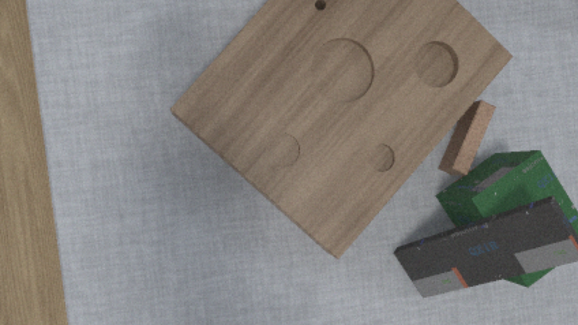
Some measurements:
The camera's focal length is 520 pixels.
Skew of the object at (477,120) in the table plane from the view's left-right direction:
66°
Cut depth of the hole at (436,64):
0.7 cm
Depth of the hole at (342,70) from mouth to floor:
0.5 cm
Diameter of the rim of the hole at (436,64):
3.1 cm
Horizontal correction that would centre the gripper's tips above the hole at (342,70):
14.3 cm
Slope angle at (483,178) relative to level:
90°
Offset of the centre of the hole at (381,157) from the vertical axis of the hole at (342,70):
6.3 cm
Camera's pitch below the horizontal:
80°
